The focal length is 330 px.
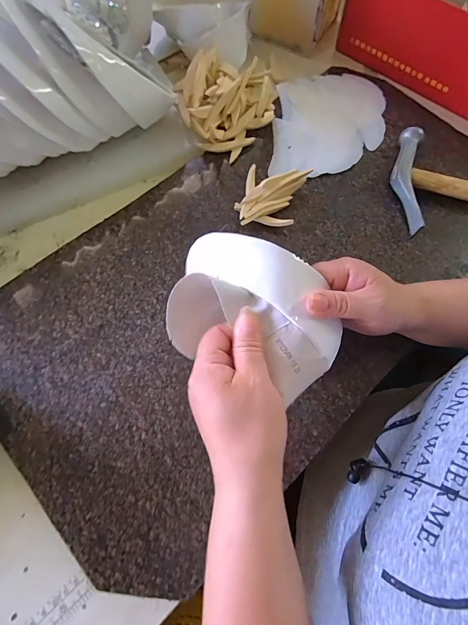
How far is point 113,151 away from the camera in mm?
415

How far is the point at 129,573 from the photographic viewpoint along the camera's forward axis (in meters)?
0.274

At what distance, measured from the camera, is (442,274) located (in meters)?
0.360

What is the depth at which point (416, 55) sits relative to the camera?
447 mm

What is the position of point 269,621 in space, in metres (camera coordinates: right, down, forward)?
(0.021, 0.172, 0.181)

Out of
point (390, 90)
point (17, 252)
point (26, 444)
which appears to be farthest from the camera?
point (390, 90)

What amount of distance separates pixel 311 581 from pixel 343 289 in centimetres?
30.3

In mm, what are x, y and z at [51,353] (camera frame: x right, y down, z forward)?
(-177, 41, 340)

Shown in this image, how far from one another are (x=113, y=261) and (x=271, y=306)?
8.37 inches

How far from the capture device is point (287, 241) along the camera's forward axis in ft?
1.245

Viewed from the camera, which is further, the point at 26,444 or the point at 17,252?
the point at 17,252

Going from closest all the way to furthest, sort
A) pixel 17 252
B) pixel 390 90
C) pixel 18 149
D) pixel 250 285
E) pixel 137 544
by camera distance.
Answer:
1. pixel 250 285
2. pixel 137 544
3. pixel 18 149
4. pixel 17 252
5. pixel 390 90

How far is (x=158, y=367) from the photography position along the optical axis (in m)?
0.332

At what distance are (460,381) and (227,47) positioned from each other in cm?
49.6

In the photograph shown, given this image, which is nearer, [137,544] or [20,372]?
[137,544]

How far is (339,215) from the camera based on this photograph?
15.26 inches

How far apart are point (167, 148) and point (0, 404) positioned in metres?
0.334

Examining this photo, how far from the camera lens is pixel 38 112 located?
0.327 meters

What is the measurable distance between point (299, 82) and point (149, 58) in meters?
0.213

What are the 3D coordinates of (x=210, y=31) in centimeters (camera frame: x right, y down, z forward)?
(-2.8, -36.9, 43.9)

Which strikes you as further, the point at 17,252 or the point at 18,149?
the point at 17,252

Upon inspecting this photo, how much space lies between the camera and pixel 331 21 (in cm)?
53.5

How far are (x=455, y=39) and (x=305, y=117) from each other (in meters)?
0.208
